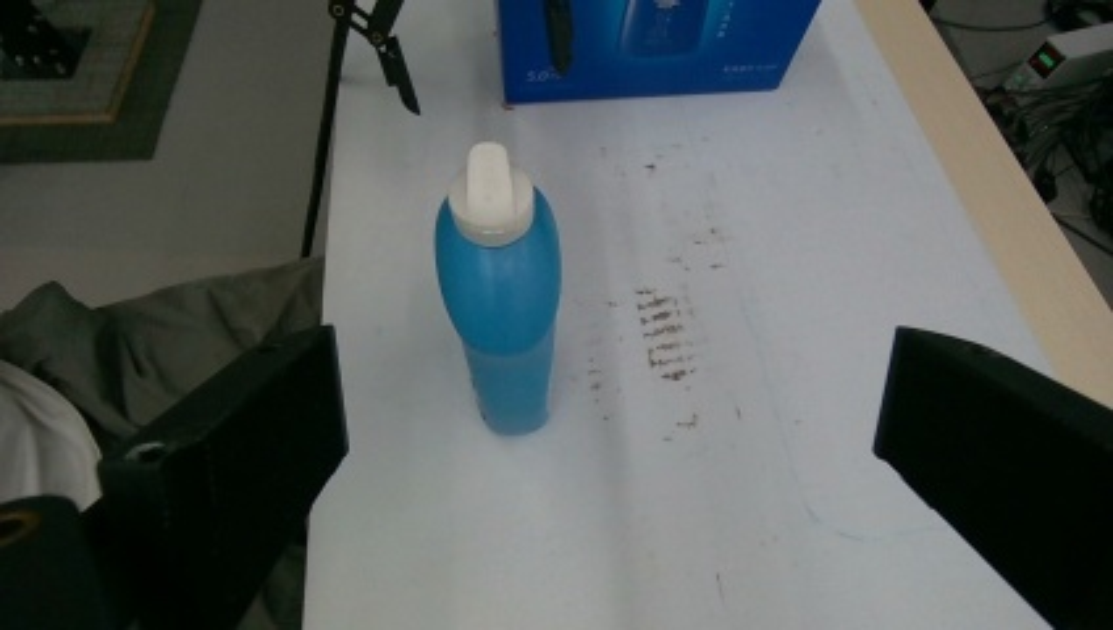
the on-screen vertical direction for getting the box @ 589,48 to the white cap @ 492,187 is down
Relative to the box @ 589,48, the bottle in camera depth is closer.
Pushing the box @ 589,48 to the white cap @ 492,187 moves it, in depth from the camera, closer
